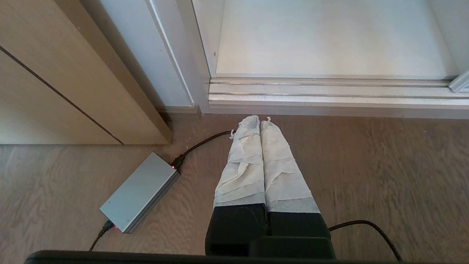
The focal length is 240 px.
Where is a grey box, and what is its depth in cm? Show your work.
Location: (126, 208)
Edge pixels: (125, 180), (154, 205)
Apparent size = sqrt((154 - 125)**2 + (205 - 180)**2) = 38 px
Physical size ~ 11.1 cm
Depth = focal length * physical size / apparent size = 240 * 11.1 / 38 = 70.1 cm
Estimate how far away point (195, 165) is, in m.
0.747
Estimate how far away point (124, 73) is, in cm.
47.3
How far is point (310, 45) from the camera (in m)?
0.838
